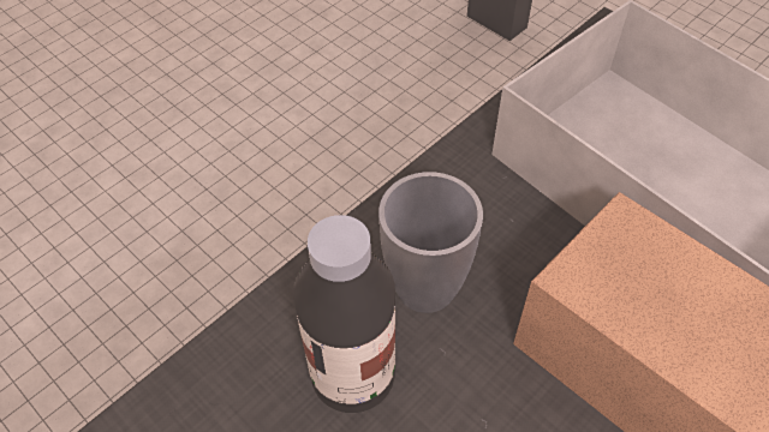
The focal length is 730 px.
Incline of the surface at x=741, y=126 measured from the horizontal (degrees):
90
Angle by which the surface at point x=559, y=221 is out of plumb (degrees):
90
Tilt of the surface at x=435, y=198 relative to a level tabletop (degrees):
88
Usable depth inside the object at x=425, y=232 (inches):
3
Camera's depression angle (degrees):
54
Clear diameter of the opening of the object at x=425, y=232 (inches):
2
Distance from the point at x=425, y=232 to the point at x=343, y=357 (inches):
5
